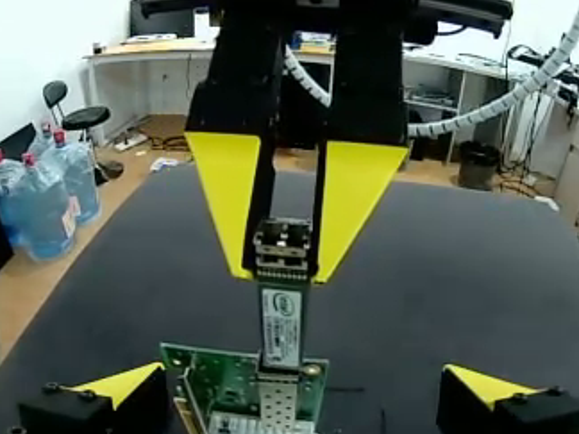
What depth would a depth sensor at the camera report for the surface at <195, 47>?
89.5 in
The surface at <195, 47> is how far from the surface at <68, 299>?
91.2 in
What's the camera's distance to the surface at <68, 299>?
13.4 in
